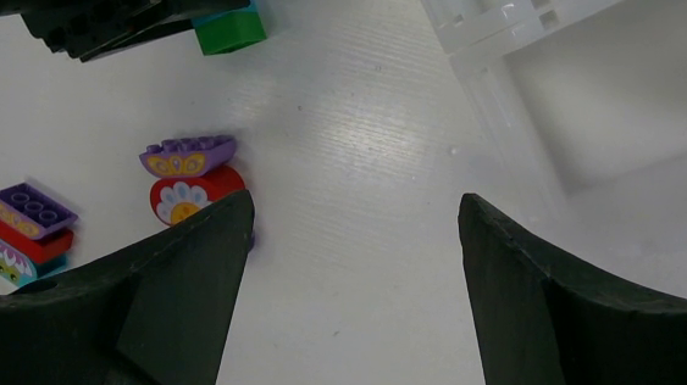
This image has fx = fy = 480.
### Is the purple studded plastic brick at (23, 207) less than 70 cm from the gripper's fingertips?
yes

